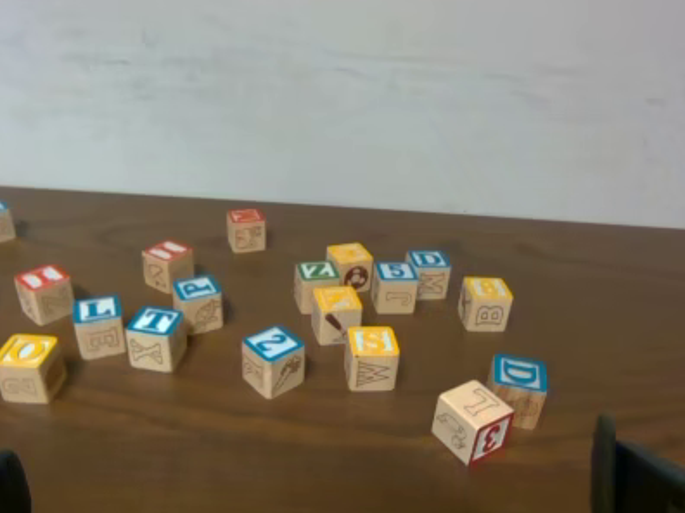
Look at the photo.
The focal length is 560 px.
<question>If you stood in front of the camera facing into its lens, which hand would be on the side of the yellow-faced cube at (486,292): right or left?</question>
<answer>Left</answer>
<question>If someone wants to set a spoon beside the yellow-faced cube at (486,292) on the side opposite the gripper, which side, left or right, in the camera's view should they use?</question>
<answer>Right</answer>
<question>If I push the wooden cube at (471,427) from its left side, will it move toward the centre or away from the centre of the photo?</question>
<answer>Away from the centre</answer>
